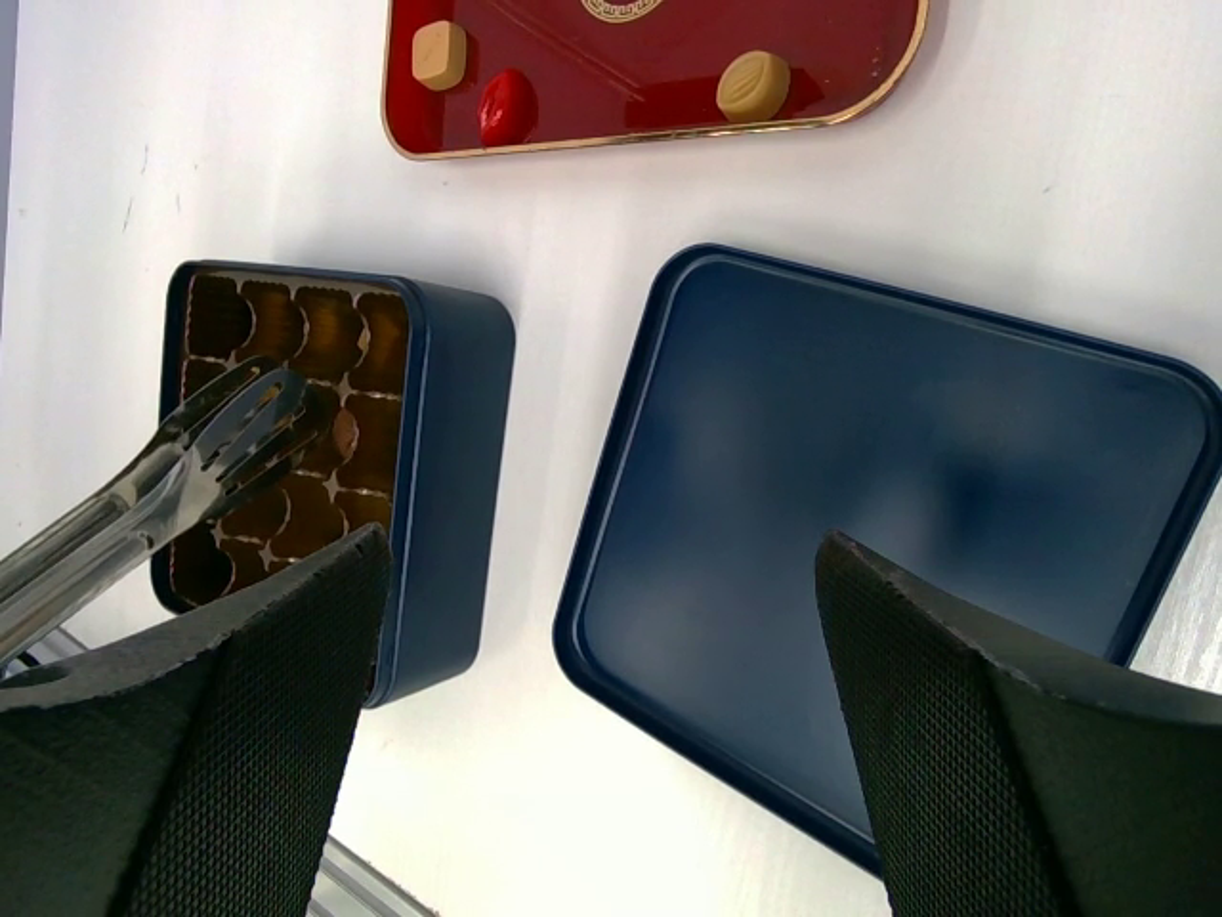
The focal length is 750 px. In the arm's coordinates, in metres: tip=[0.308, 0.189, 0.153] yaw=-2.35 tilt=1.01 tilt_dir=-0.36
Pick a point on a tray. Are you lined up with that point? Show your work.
Tray: at (1024, 463)
Spot straight below the gripper: (814, 512)
Gap right in the image ≈ 0.067 m
Gap up in the image ≈ 0.018 m
Image right, in the arm's axes = (cos(yaw), sin(yaw)) = (cos(-2.35), sin(-2.35)) = (-0.703, -0.711)
Image up, in the arm's axes = (-sin(yaw), cos(yaw)) = (0.711, -0.703)
Move = gap right × image right + gap up × image up = 0.067 × (-0.703, -0.711) + 0.018 × (0.711, -0.703) = (-0.034, -0.060) m
Target = tip + move = (0.308, 0.189) + (-0.034, -0.060) = (0.274, 0.129) m
Length of the move = √((-0.034)² + (-0.060)²) = 0.069 m
Lined up (within 0.02 m)? 0.069 ≥ 0.02, so no
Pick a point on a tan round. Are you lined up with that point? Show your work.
Tan round: at (753, 86)
Spot straight below the gripper: (814, 512)
Gap right in the image ≈ -0.015 m
Gap up in the image ≈ 0.146 m
Image right, in the arm's axes = (cos(yaw), sin(yaw)) = (cos(-2.35), sin(-2.35)) = (-0.703, -0.711)
Image up, in the arm's axes = (-sin(yaw), cos(yaw)) = (0.711, -0.703)
Move = gap right × image right + gap up × image up = -0.015 × (-0.703, -0.711) + 0.146 × (0.711, -0.703) = (0.114, -0.092) m
Target = tip + move = (0.308, 0.189) + (0.114, -0.092) = (0.422, 0.097) m
Length of the move = √(0.114² + (-0.092)²) = 0.146 m
Lined up (within 0.02 m)? 0.146 ≥ 0.02, so no
